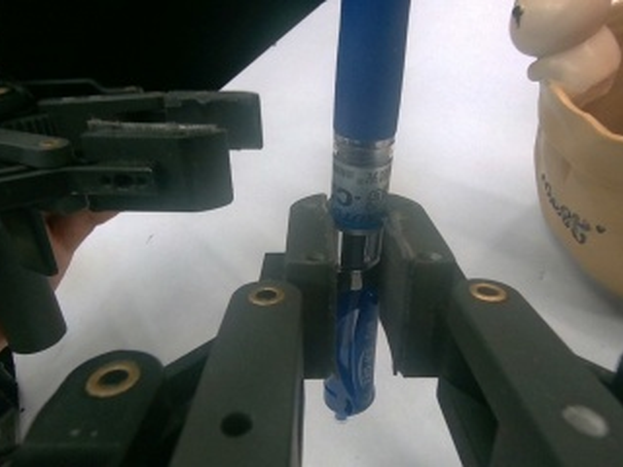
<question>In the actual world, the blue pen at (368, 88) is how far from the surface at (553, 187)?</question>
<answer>11 cm</answer>
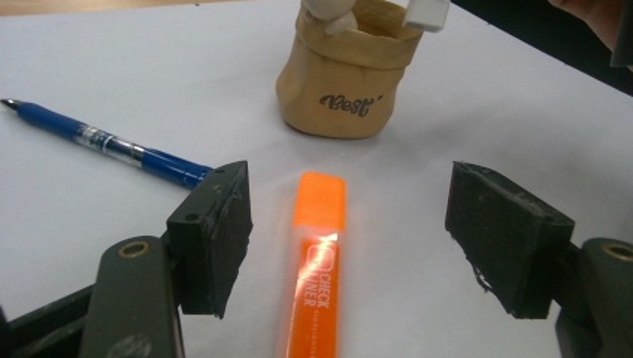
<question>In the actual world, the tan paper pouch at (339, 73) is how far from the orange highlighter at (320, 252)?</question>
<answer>11 cm</answer>
